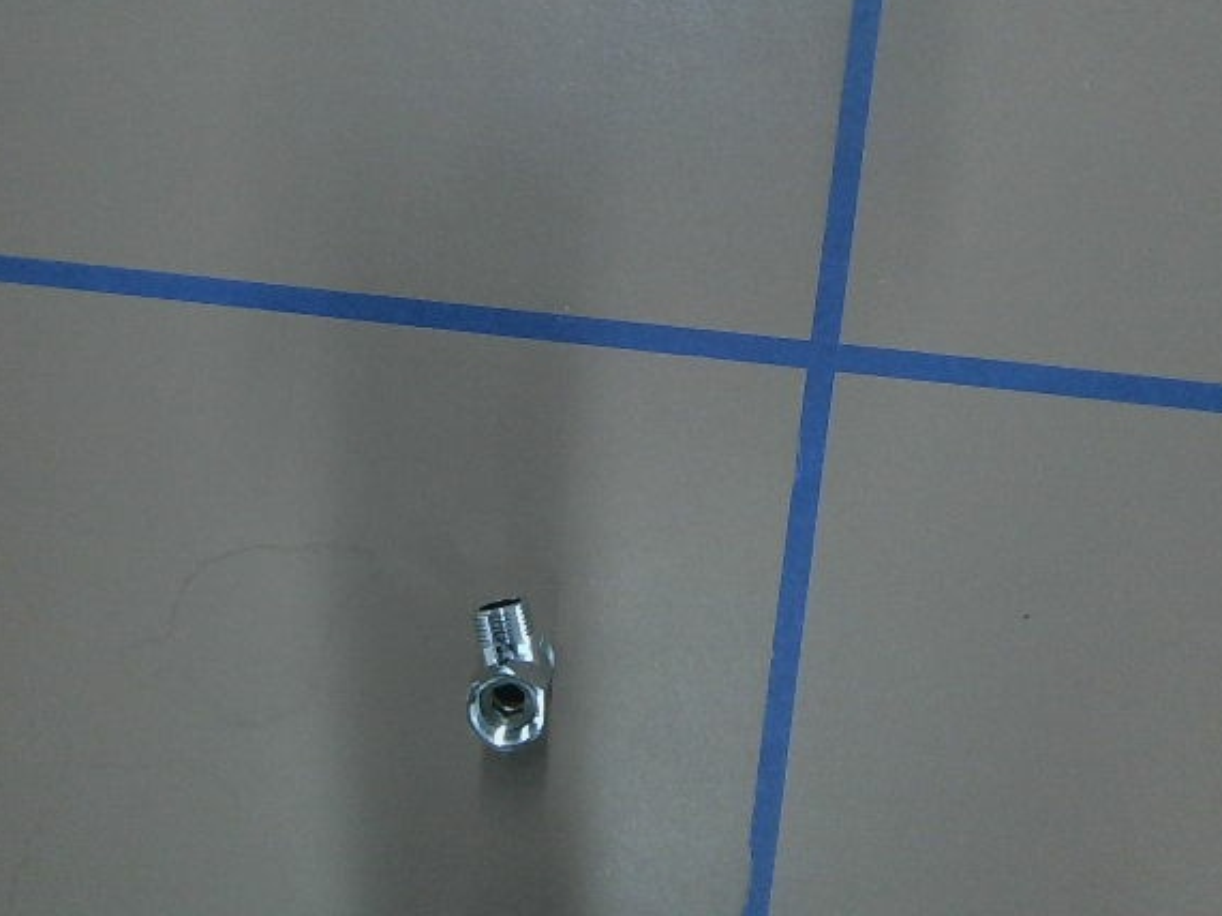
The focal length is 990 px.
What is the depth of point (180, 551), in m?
0.375
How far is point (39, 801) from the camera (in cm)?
38.3
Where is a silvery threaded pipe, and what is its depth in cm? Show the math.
Position in the image: (510, 692)
Endpoints: (505, 750), (518, 598)
Span in the image = sqrt((518 - 505)^2 + (750 - 598)^2) = 153 px
Real span ≈ 4.8 cm
Depth = focal length * real span / span in the image = 990 * 4.8 / 153 = 31.1 cm
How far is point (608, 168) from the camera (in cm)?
35.7
